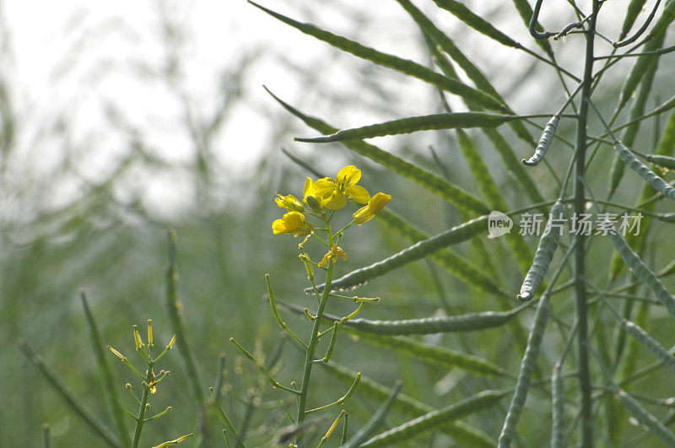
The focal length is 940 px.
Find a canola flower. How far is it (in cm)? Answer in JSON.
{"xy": [371, 208], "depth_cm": 23.9}
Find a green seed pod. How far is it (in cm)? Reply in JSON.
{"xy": [415, 126], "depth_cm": 26.4}
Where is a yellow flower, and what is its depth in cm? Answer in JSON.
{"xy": [337, 189], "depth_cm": 24.2}
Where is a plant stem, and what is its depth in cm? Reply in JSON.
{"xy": [315, 332], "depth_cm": 23.3}
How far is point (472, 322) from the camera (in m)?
0.280
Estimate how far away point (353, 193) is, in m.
0.243
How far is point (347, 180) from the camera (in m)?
0.242
